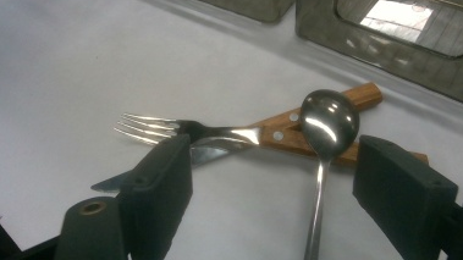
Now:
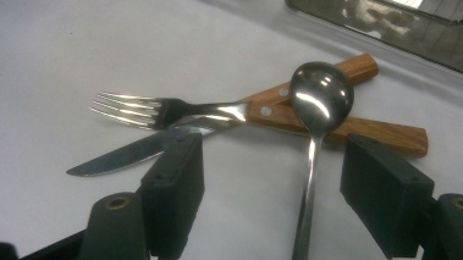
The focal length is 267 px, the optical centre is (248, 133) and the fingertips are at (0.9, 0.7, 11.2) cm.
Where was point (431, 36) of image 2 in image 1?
[432, 67]
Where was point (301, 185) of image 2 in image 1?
[310, 204]
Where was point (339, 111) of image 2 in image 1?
[345, 136]
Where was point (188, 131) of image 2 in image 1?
[205, 151]
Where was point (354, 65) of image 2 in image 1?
[360, 93]
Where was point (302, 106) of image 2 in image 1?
[311, 131]
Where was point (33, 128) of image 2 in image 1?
[61, 145]
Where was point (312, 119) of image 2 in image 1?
[320, 143]
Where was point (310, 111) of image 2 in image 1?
[319, 136]
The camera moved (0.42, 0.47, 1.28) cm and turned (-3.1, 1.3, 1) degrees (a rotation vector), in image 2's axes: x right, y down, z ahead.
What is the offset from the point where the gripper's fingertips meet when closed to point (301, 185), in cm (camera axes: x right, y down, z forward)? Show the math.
In image 1: (310, 204)
Lens distortion: small
With the camera's turn undone = (310, 204) rotated by (3.1, -1.3, -1) degrees = (304, 187)
Disparity in x = 304 - 301 = 3 px, too small to triangulate
Depth: about 14.7 cm
Right of the camera = (x - centre x) * depth / focal length = (301 - 248) * 14.7 / 267 = 2.9 cm
Down from the camera = (y - centre y) * depth / focal length = (185 - 133) * 14.7 / 267 = 2.9 cm
From the fingertips = (right, down, depth) - fingertips = (2.9, 2.9, 14.7) - (0.9, 0.7, 11.2) = (2.0, 2.2, 3.5) cm
Between the fingers? no
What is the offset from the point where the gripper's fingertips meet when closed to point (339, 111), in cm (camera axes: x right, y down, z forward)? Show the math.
In image 1: (345, 136)
Lens distortion: small
With the camera's turn undone = (345, 136) rotated by (3.1, -1.3, -1) degrees = (338, 120)
Disparity in y = 120 - 111 = 9 px, too small to triangulate
Depth: about 14.4 cm
Right of the camera = (x - centre x) * depth / focal length = (339 - 248) * 14.4 / 267 = 4.9 cm
Down from the camera = (y - centre y) * depth / focal length = (111 - 133) * 14.4 / 267 = -1.2 cm
From the fingertips = (right, down, depth) - fingertips = (4.9, -1.2, 14.4) - (0.9, 0.7, 11.2) = (4.0, -1.9, 3.2) cm
Between the fingers? no
